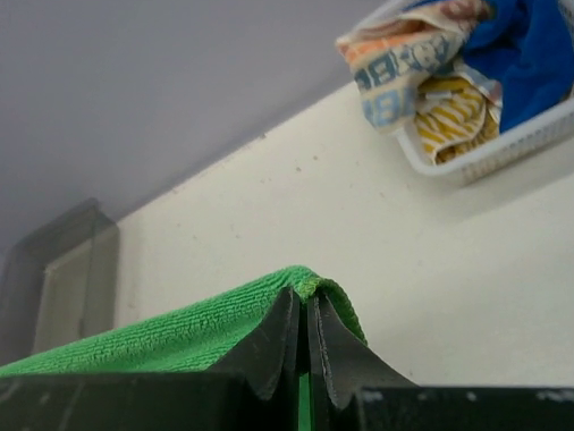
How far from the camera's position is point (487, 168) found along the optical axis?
56.7 centimetres

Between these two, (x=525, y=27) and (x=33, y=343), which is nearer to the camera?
(x=525, y=27)

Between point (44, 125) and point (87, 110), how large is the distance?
85 millimetres

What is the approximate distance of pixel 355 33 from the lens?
0.668 metres

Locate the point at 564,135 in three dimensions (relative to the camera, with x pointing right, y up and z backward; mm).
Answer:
(360, 104, -564)

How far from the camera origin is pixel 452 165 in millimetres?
515

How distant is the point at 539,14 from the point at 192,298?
2.184 ft

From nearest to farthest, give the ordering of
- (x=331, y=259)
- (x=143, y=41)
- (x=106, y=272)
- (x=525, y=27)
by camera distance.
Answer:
(x=525, y=27), (x=331, y=259), (x=143, y=41), (x=106, y=272)

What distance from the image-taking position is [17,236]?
3.384 ft

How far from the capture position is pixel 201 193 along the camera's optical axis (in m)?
0.916

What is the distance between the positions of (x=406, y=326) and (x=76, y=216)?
0.753m

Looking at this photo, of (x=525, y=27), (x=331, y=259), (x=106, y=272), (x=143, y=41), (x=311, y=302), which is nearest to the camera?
(x=311, y=302)

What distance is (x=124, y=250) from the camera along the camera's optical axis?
97.0cm

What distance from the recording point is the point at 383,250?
63.1 centimetres

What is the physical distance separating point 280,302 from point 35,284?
112.5cm

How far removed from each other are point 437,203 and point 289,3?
39.4cm

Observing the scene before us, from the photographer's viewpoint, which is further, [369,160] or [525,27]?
[369,160]

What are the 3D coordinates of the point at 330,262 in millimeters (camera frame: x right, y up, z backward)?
(66, -71, -670)

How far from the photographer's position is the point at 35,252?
1.061m

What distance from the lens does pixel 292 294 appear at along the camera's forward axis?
0.434ft

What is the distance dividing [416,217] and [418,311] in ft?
0.454

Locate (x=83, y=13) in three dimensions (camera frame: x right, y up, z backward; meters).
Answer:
(-0.301, 0.299, -0.689)

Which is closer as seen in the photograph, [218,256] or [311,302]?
[311,302]
